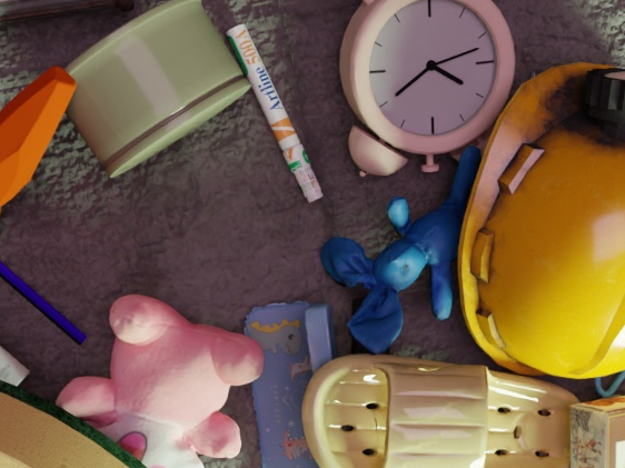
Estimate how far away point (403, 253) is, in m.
0.772
